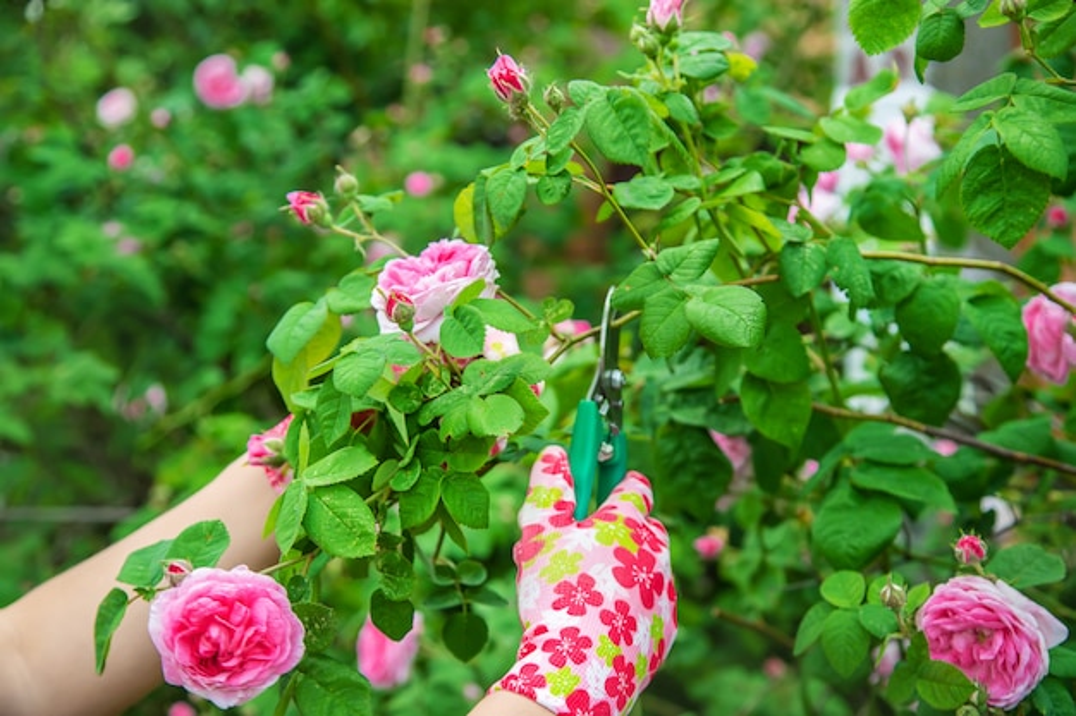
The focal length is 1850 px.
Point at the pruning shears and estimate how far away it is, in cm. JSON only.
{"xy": [600, 423], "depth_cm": 92.1}
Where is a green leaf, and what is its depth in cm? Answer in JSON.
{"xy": [904, 483], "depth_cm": 100.7}
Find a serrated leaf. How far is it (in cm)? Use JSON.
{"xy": [1002, 196], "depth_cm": 88.6}
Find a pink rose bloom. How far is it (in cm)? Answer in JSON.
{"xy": [226, 634], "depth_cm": 82.8}
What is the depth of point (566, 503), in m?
0.918
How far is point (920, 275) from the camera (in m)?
1.001
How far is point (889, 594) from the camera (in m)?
0.915
